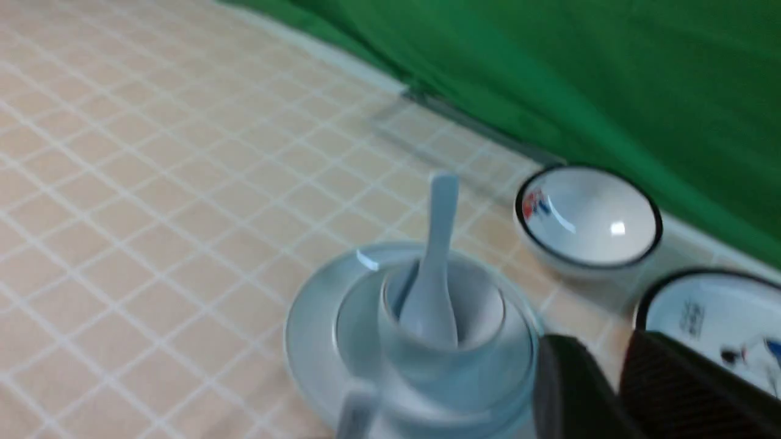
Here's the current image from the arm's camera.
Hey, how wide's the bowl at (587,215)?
approx. 11.6 centimetres
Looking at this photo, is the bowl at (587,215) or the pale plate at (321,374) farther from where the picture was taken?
the bowl
